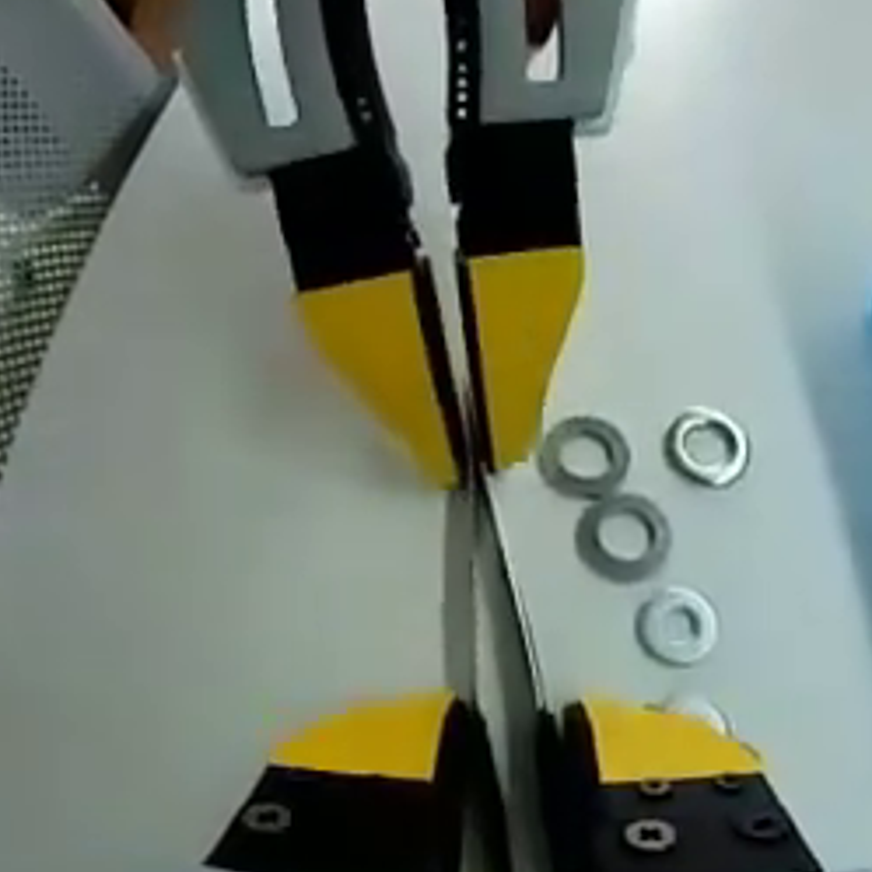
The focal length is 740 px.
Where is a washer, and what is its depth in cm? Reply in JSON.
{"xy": [628, 569], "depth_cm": 13.9}
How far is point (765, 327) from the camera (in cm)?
18.1
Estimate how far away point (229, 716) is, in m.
0.117
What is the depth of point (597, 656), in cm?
12.9
